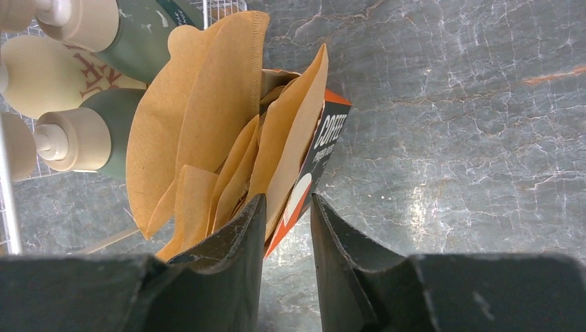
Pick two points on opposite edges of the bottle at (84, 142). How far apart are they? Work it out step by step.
Physical size ≈ 6.0 cm
Edge pixels: (81, 171), (91, 96)
Apparent size = √((91 - 81)² + (171 - 96)²) = 76 px
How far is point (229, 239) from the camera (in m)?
0.090
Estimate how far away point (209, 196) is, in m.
0.144
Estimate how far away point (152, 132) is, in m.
0.158
